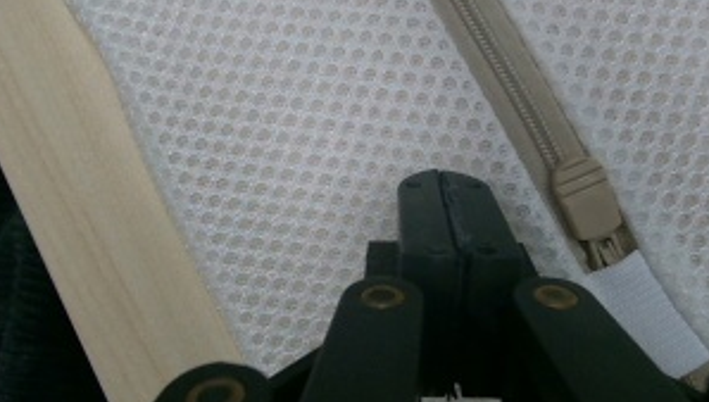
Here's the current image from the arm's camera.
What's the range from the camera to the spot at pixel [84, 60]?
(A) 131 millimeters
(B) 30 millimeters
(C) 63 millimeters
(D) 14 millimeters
(A)
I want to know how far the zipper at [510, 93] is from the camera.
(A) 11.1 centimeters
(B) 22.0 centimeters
(A)
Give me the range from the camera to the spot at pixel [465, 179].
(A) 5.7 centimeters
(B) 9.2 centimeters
(B)
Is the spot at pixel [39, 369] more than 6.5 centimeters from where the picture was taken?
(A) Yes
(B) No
(A)
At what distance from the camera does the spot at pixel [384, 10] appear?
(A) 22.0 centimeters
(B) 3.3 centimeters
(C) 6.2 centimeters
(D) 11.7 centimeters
(D)
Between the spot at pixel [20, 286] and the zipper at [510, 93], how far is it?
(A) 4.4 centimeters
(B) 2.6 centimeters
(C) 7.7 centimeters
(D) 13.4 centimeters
(D)
